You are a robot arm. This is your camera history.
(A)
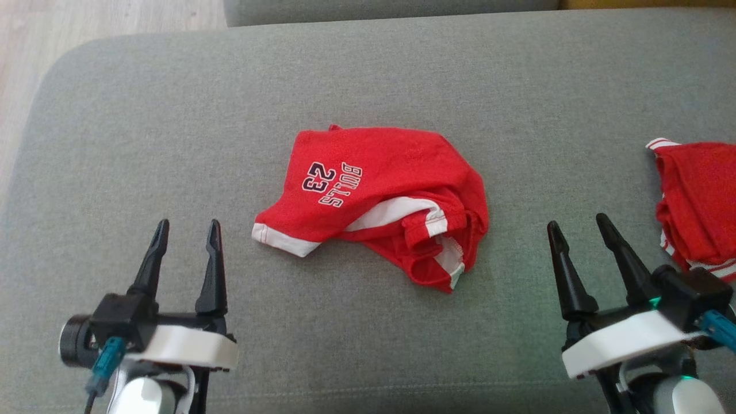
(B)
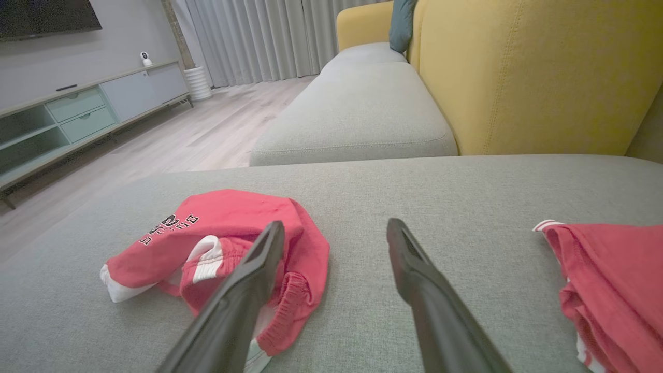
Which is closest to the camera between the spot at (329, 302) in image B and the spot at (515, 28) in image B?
The spot at (329, 302) in image B.
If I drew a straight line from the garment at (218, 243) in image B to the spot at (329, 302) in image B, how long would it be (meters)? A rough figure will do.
0.11 m.
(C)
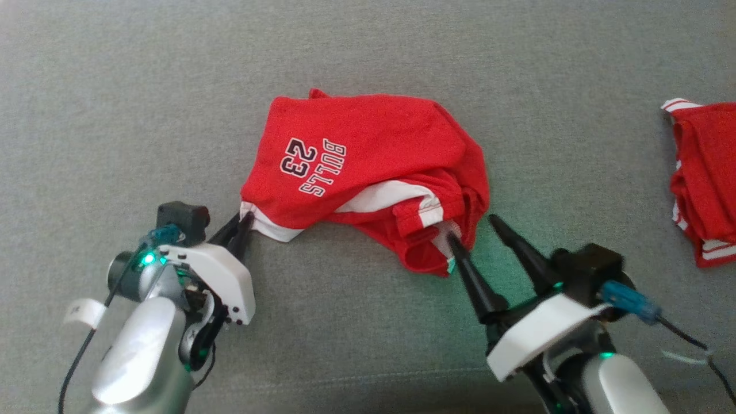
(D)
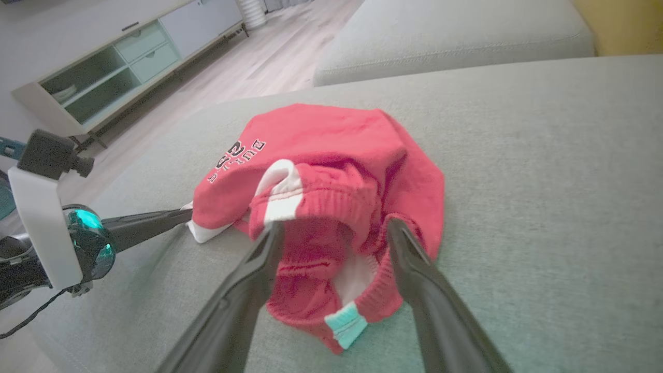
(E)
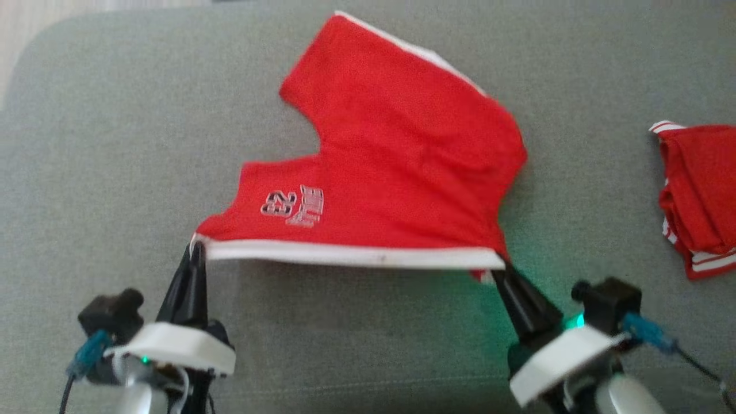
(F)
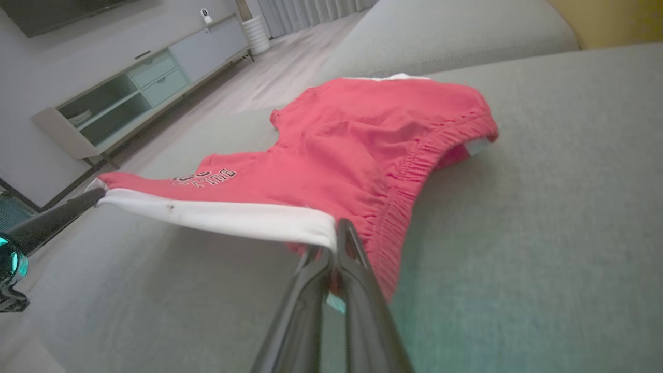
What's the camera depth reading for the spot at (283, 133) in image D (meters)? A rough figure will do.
0.22 m.
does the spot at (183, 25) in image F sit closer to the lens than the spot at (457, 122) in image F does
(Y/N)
N.
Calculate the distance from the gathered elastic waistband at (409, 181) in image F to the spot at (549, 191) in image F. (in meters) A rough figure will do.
0.09 m.
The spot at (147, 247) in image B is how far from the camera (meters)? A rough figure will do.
0.24 m.
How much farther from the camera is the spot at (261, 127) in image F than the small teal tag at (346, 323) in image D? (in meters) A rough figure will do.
0.26 m.
